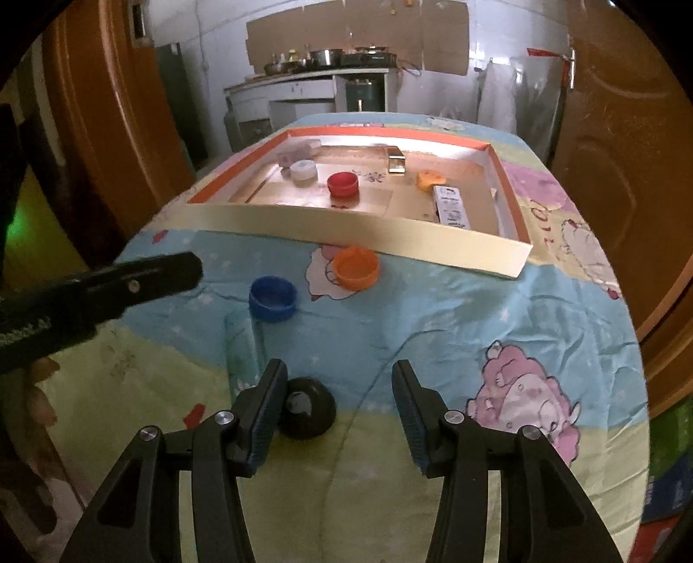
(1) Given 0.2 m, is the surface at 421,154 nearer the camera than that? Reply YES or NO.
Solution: NO
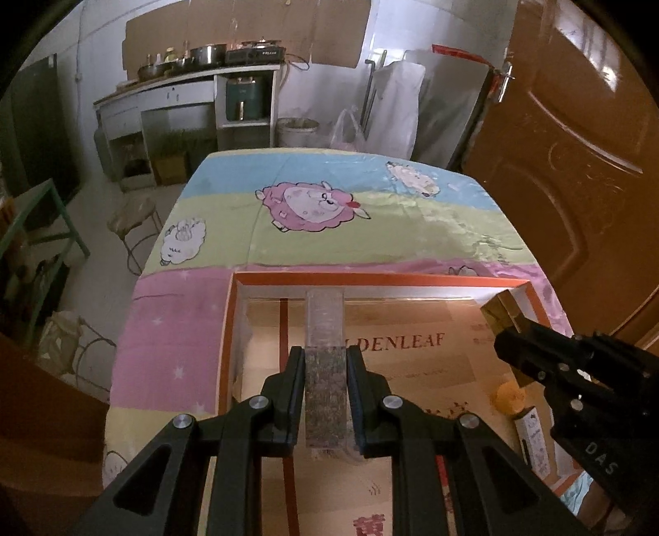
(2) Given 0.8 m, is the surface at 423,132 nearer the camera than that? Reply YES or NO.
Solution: NO
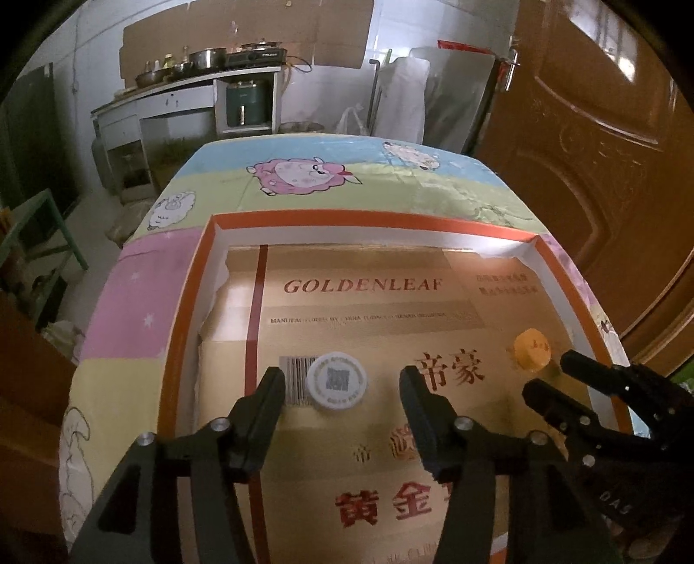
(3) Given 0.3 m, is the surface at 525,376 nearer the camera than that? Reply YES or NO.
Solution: YES
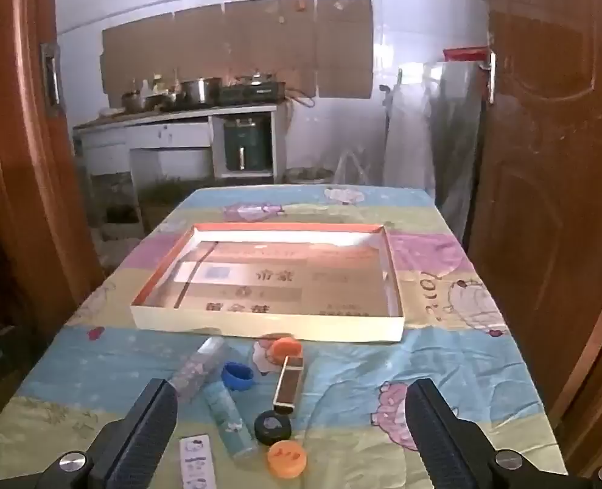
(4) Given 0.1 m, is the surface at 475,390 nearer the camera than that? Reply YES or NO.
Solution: NO
